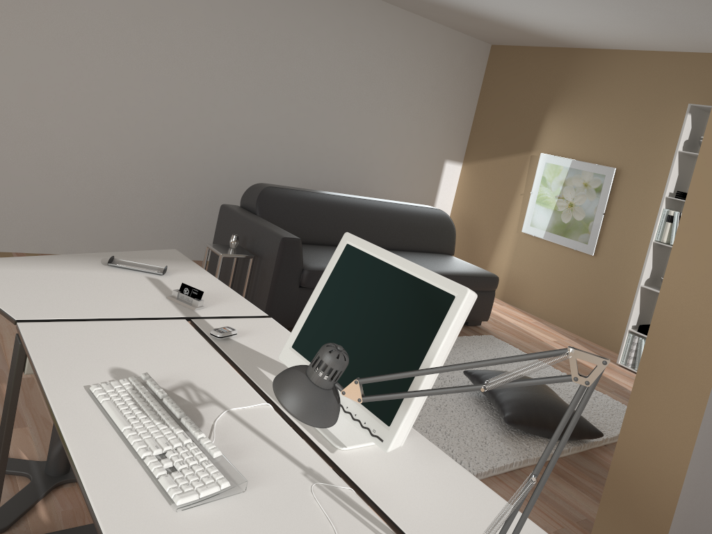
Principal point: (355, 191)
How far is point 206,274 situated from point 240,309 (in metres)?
0.39

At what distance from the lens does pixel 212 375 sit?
1.60 meters

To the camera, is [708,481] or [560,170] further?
[560,170]

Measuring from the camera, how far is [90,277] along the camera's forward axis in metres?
2.14

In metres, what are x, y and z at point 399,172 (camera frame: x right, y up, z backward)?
(0.45, 0.19, -6.40)

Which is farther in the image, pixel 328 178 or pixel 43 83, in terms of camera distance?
pixel 328 178

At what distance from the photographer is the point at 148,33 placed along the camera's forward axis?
461 centimetres

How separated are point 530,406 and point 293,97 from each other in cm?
333

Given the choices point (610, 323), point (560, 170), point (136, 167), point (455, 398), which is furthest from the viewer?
point (560, 170)

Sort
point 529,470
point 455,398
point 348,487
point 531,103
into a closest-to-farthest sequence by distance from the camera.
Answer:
point 348,487 → point 529,470 → point 455,398 → point 531,103

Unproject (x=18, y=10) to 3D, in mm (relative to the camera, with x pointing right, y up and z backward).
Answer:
(-2252, 1205, -4083)

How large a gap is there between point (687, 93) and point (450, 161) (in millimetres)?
2476

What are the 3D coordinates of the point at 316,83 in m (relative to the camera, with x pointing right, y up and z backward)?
(-0.36, 0.98, -5.57)

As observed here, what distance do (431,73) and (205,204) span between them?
2729 millimetres

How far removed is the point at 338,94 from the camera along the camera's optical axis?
5.74m

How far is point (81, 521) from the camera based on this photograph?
1948mm

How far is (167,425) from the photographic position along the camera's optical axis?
129 centimetres

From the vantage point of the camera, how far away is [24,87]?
13.8 ft

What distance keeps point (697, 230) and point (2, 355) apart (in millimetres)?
3029

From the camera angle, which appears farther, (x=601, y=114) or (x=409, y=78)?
(x=409, y=78)

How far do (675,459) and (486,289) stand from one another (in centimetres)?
289

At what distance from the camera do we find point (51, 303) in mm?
1839

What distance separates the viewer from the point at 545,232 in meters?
5.97
